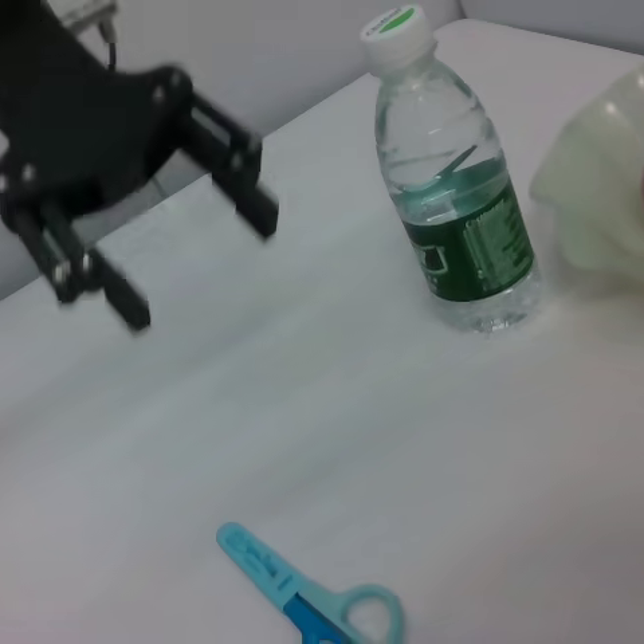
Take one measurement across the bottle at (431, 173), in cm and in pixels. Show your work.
True size ≈ 5.9 cm
Endpoints: (388, 189), (502, 148)
Size in pixels = √((502 - 388)² + (189 - 148)²) = 121 px
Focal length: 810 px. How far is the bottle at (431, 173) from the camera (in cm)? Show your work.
Depth = focal length × true size / size in pixels = 810 × 5.9 / 121 = 39.5 cm
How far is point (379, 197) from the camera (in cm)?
62.8
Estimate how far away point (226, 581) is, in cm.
40.8
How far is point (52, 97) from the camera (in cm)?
33.0
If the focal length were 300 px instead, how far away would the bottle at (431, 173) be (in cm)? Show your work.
Depth = focal length × true size / size in pixels = 300 × 5.9 / 121 = 14.6 cm
